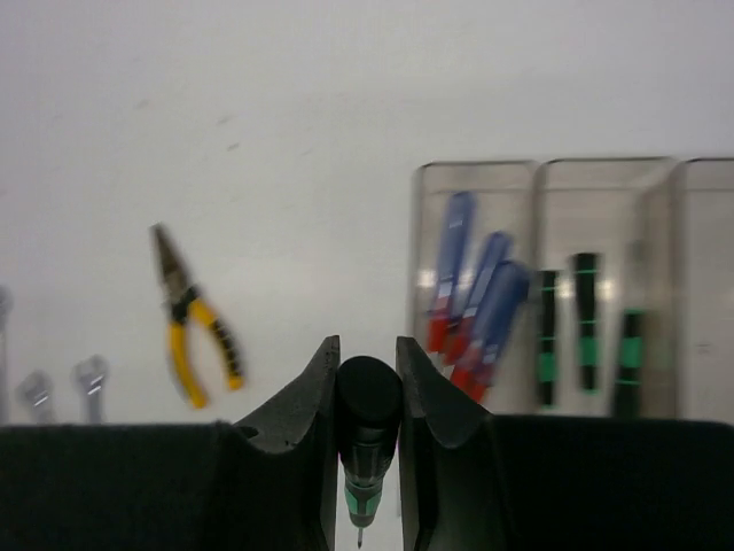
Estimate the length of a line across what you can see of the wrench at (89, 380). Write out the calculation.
True size ≈ 5.3 cm
Opposite edges: (86, 416), (92, 356)
Size in the image = √((92 − 86)² + (416 − 356)²) = 60 px
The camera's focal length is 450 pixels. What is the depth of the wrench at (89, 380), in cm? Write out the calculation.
Depth = focal length × true size ÷ size in the image = 450 × 5.3 ÷ 60 = 39.8 cm
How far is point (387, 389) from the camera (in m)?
0.109
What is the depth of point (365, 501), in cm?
14.1
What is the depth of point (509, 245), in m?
0.342
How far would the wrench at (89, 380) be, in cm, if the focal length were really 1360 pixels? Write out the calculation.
Depth = focal length × true size ÷ size in the image = 1360 × 5.3 ÷ 60 = 120.1 cm
